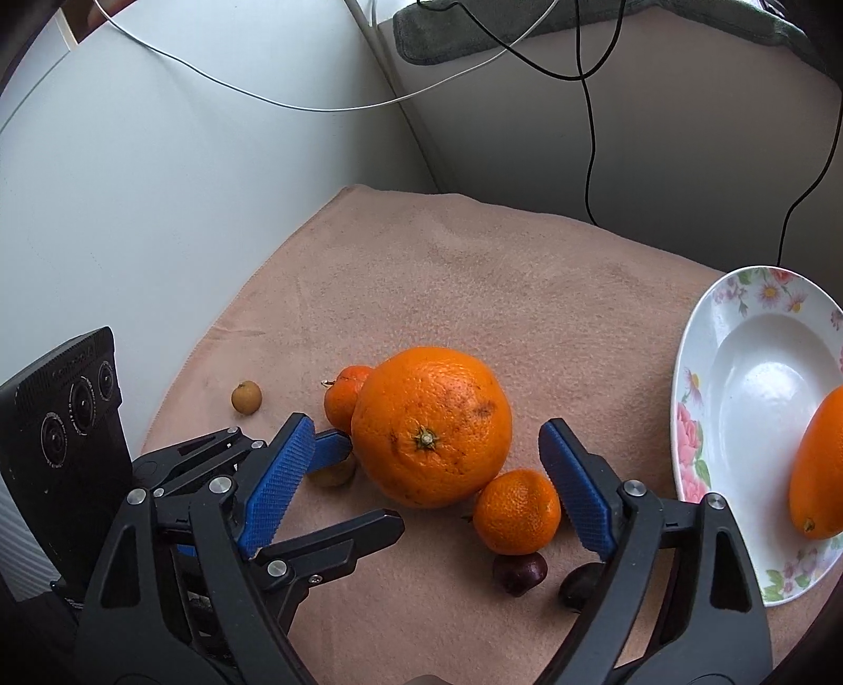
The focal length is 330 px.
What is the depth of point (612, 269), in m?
0.181
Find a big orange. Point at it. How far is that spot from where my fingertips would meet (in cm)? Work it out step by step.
Where the fingertips would meet: pixel (426, 422), depth ≈ 12.9 cm
Big orange: pixel (431, 422), depth ≈ 11.9 cm
Ahead = object depth - fingertip depth = 11.9 - 12.9 = -1.0 cm
Right of the fingertips ≈ 0.2 cm
Down from the fingertips ≈ -0.3 cm
Straight-line distance = sqrt(ahead^2 + right^2 + down^2) = sqrt((-1.0)^2 + 0.2^2 + (-0.3)^2) = 1.1 cm
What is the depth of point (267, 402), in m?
0.230
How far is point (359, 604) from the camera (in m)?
0.125
